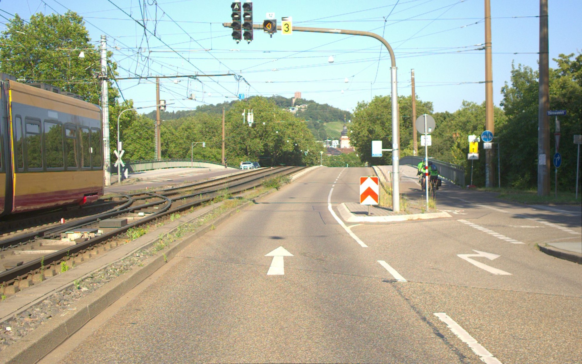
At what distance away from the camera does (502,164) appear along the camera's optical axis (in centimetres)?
5613

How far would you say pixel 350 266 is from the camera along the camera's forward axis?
51.2 feet

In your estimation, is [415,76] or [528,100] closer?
[415,76]

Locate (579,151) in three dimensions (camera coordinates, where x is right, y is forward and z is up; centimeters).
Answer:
(1419, 5082, 131)

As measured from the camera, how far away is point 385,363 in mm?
8095

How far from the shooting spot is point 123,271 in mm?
13039

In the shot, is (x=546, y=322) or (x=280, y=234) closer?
(x=546, y=322)

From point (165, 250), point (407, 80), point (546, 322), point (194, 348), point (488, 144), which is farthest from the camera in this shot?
point (488, 144)

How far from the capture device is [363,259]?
55.2ft

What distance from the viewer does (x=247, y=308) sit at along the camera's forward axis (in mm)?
10980

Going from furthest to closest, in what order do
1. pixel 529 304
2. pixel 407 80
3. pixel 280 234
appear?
pixel 407 80 → pixel 280 234 → pixel 529 304

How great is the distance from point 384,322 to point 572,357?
2.26 metres

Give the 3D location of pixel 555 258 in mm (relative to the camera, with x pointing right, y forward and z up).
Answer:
(4446, 17343, -1328)

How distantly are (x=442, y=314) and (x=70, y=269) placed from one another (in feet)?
18.9

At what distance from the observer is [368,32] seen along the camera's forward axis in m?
30.4

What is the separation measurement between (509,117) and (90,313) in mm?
49213

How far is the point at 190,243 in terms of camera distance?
18555mm

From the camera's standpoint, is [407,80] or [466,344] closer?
[466,344]

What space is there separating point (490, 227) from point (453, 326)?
1658cm

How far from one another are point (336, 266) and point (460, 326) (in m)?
5.83

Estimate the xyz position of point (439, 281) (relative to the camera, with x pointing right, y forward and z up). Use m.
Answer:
(1.99, 13.71, -1.34)

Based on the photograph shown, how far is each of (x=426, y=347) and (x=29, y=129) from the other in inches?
674

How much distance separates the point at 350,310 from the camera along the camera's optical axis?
36.0ft
